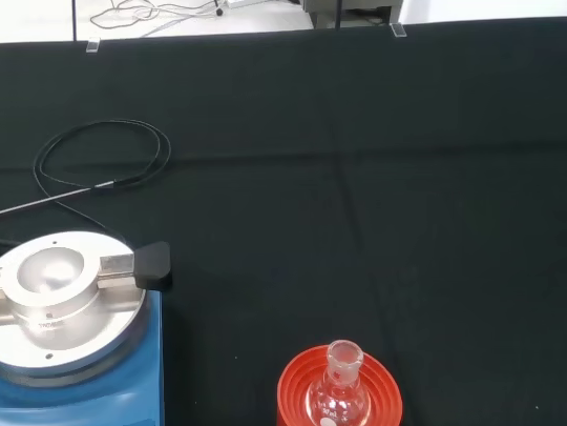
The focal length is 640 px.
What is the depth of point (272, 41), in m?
1.041
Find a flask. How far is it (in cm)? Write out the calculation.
Pixel: (338, 400)
Edges: (309, 389), (363, 386)
Apparent size = sqrt((363 - 309)^2 + (389 - 386)^2) = 54 px
Physical size: about 4.1 cm
Depth = focal length * physical size / apparent size = 640 * 4.1 / 54 = 48.6 cm
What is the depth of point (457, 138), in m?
0.834
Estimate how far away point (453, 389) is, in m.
0.556
